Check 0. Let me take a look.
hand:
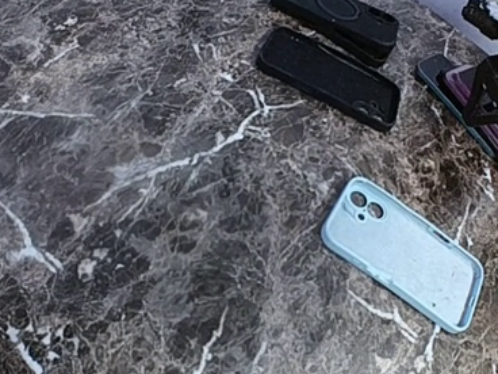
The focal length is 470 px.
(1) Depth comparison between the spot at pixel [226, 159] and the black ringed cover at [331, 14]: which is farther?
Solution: The black ringed cover at [331, 14]
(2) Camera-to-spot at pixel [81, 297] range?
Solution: Approximately 284 mm
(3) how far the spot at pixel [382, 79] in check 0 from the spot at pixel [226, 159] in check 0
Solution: Approximately 214 mm
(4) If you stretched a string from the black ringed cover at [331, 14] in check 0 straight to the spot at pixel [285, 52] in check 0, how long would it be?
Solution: Approximately 82 mm
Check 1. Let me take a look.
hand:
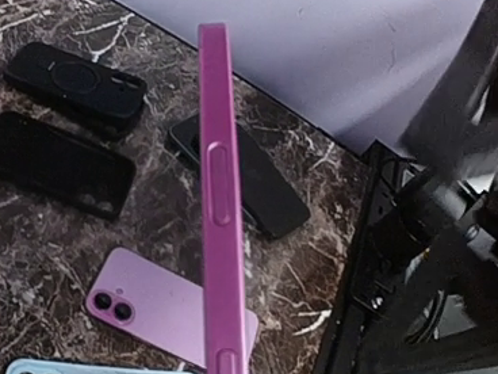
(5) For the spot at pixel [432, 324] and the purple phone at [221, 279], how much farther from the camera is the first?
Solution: Approximately 425 mm
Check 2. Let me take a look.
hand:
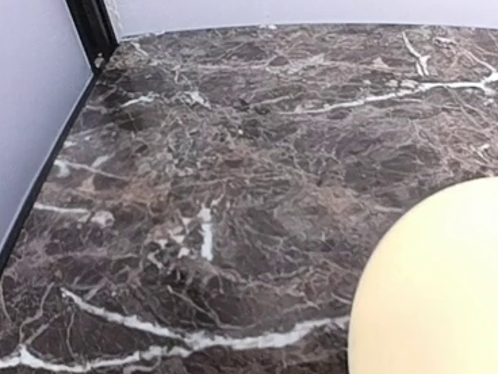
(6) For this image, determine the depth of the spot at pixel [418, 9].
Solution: Approximately 431 mm
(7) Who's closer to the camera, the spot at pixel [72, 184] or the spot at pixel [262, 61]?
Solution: The spot at pixel [72, 184]
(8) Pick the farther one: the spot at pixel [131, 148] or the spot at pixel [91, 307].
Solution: The spot at pixel [131, 148]
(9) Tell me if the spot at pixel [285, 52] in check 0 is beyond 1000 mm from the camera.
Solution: No
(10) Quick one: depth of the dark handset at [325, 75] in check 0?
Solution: Approximately 461 mm
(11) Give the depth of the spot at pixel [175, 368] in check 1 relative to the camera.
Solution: Approximately 351 mm
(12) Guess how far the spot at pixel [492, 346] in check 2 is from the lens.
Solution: Approximately 198 mm
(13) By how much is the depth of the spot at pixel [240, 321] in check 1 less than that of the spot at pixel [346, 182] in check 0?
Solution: 319 mm
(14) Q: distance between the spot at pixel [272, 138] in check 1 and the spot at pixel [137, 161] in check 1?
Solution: Approximately 195 mm
